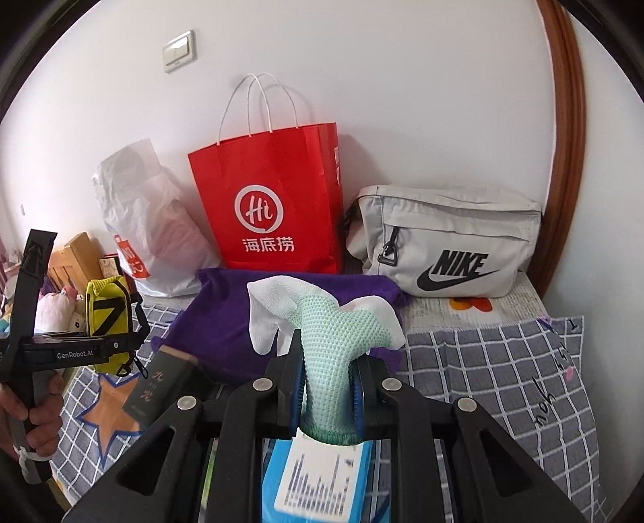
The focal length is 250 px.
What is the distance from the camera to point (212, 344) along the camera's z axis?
0.353m

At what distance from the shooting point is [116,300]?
19.4cm

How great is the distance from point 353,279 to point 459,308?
0.189 metres

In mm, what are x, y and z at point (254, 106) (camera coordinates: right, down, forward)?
(-138, -319, 378)

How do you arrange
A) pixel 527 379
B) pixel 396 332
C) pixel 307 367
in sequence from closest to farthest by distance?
pixel 307 367
pixel 396 332
pixel 527 379

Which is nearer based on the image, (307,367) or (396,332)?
(307,367)

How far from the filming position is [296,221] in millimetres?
381

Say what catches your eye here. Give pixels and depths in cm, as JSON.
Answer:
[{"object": "mint-and-white sock", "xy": [329, 338], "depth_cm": 9.8}, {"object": "checked bedspread", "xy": [502, 362], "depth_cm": 27.6}, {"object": "red paper bag", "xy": [273, 200], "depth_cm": 36.4}]

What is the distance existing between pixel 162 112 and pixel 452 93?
0.607 metres

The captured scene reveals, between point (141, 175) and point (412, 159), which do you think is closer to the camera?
point (141, 175)

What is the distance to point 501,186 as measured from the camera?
15.70 inches

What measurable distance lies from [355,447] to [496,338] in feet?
0.903

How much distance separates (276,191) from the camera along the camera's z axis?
1.160ft

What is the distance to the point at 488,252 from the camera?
33.2cm

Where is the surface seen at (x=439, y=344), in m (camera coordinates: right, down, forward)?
(0.161, 0.101, 0.319)

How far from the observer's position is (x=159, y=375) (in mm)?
245

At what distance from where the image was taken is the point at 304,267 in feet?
1.415

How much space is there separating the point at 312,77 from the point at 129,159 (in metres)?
0.344
